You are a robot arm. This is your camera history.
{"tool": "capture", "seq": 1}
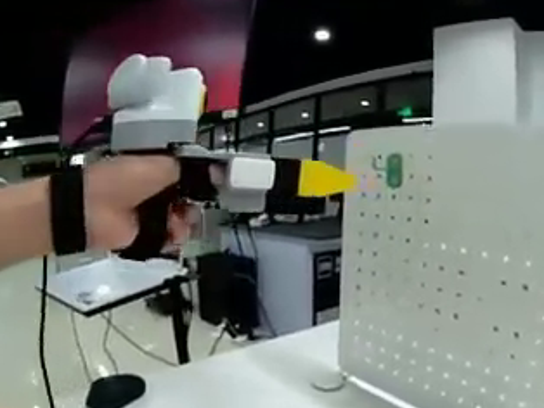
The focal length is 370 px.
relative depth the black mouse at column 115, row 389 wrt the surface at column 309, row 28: -327.8 cm.
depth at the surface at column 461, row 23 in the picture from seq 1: 246.6 cm.
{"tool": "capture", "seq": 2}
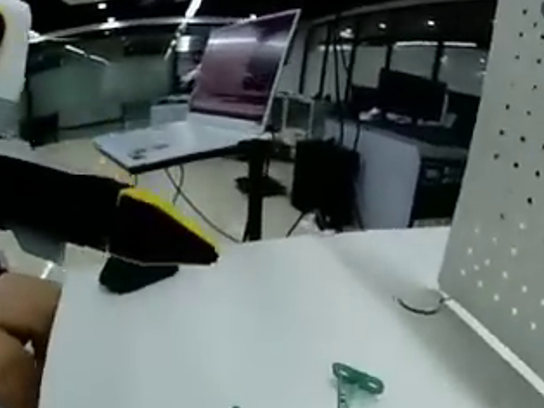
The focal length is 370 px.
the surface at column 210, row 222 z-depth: 262.4 cm.
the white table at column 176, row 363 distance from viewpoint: 27.8 cm.
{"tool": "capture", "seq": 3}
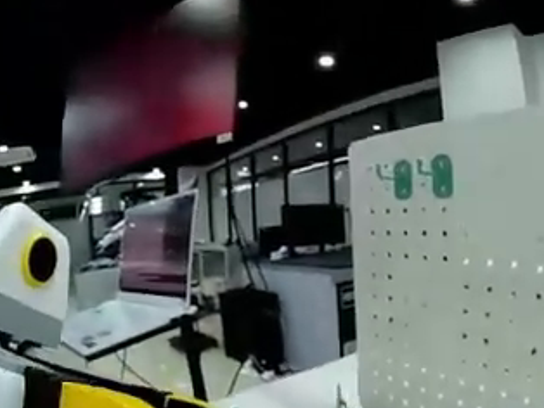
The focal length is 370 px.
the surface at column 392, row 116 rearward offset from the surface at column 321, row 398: 352.8 cm.
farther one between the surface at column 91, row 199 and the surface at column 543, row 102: The surface at column 91, row 199.
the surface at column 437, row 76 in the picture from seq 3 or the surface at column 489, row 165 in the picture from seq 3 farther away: The surface at column 437, row 76 in the picture from seq 3.
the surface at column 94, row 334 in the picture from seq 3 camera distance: 62.4 cm.
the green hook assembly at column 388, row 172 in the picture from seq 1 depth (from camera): 44.6 cm.
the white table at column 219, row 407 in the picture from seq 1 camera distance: 43.7 cm.
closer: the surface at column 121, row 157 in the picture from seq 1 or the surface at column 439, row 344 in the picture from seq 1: The surface at column 121, row 157 in the picture from seq 1.
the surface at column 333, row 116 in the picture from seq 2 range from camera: 302.6 cm.
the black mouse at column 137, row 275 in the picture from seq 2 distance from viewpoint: 38.6 cm.
